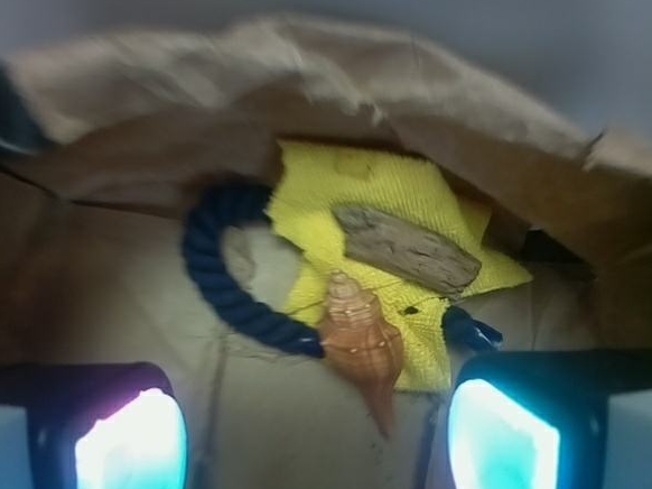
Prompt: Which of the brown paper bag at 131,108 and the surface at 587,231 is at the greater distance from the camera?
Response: the surface at 587,231

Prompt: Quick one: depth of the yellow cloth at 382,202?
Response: 156 millimeters

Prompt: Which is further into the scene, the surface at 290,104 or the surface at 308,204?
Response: the surface at 308,204

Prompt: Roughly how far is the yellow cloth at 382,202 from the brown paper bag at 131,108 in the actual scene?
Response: 100 millimeters

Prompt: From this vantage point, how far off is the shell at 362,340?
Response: 146 millimeters

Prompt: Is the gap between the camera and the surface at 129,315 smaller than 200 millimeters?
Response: yes

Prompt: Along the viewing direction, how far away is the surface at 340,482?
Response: 162 millimeters

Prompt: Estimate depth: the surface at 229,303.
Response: 158 millimeters

